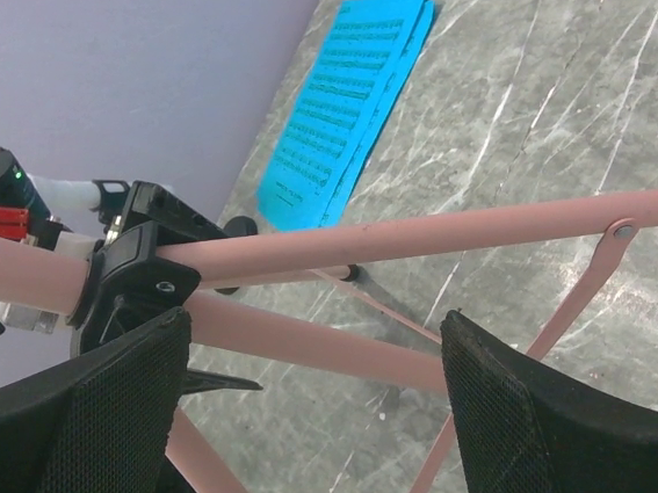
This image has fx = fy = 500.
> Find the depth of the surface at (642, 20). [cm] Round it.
33 cm
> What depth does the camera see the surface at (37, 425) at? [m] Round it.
0.07 m
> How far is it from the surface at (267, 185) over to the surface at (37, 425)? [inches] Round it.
26 in
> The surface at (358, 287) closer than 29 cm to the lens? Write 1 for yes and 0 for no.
0
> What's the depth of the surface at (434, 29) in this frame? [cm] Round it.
51 cm
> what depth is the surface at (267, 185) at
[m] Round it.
0.72 m
